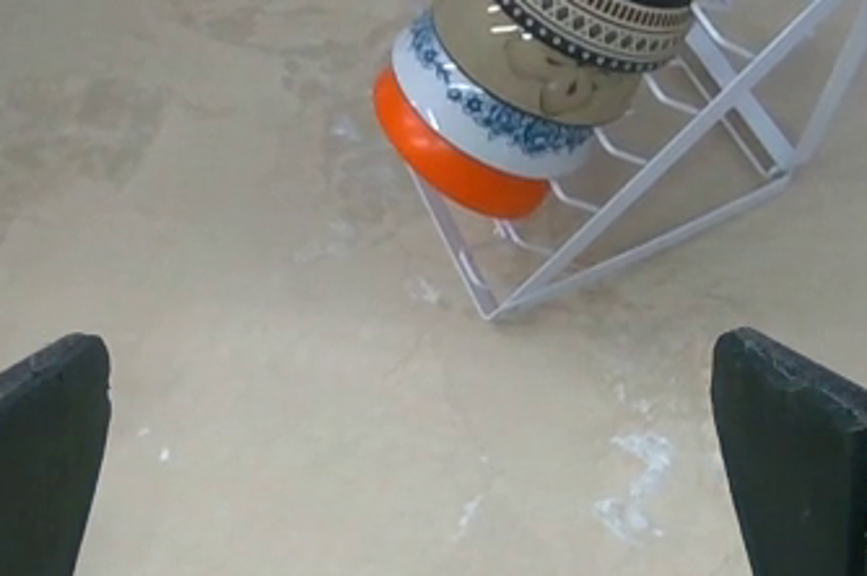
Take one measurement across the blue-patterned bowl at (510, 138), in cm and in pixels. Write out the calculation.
Physical size ~ 10.8 cm
Opposite edges: (396, 45), (570, 171)
Size in pixels = sqrt((570 - 396)**2 + (171 - 45)**2) = 215 px
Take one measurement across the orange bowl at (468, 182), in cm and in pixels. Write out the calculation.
Physical size ~ 9.9 cm
Opposite edges: (373, 100), (528, 214)
Size in pixels = sqrt((528 - 373)**2 + (214 - 100)**2) = 192 px
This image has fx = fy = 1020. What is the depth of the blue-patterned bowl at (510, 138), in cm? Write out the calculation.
Distance = focal length * physical size / size in pixels = 1020 * 10.8 / 215 = 51.2 cm
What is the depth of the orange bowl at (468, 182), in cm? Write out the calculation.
Distance = focal length * physical size / size in pixels = 1020 * 9.9 / 192 = 52.6 cm
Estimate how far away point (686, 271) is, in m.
0.578
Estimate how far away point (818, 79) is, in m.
0.610
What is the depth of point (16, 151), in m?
0.739
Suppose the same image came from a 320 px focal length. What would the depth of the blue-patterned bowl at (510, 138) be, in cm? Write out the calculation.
Distance = focal length * physical size / size in pixels = 320 * 10.8 / 215 = 16.1 cm
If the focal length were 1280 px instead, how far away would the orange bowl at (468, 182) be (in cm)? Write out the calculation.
Distance = focal length * physical size / size in pixels = 1280 * 9.9 / 192 = 66.0 cm
